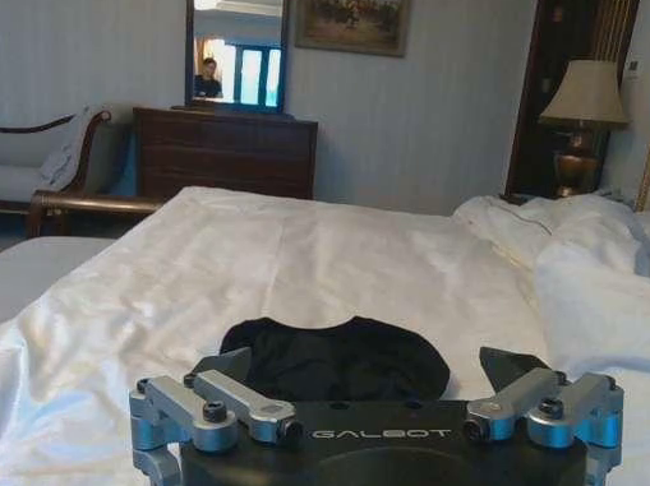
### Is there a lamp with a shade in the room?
Yes, there is a lamp with a beige shade.

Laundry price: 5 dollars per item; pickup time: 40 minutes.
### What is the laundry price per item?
5 dollars

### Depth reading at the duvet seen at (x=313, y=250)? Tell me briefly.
1.21 m from the camera.

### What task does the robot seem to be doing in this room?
It seems to be reaching to pick up a black cloth item from the bed.

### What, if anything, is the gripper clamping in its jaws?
Nothing

